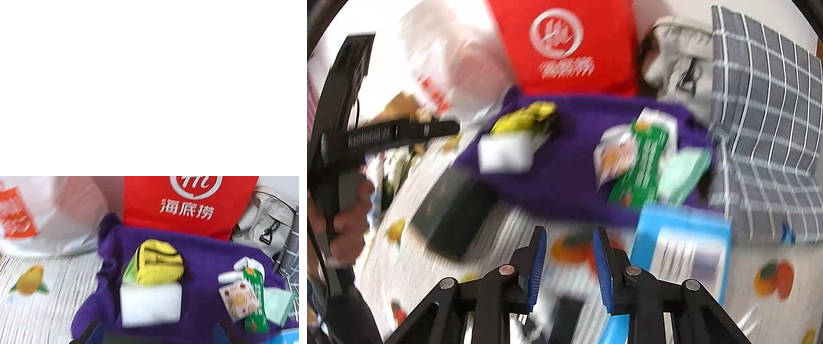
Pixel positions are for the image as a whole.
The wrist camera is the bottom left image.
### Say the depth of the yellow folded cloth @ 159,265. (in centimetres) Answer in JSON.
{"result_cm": 23.0}

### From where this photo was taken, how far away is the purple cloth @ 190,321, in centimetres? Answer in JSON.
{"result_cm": 25.8}

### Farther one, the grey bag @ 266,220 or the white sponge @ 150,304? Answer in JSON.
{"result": "grey bag"}

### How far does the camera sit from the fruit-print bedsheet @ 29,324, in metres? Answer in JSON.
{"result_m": 0.208}

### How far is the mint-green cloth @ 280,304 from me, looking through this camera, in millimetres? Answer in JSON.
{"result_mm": 266}

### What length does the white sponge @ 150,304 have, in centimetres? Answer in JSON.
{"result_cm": 8.1}

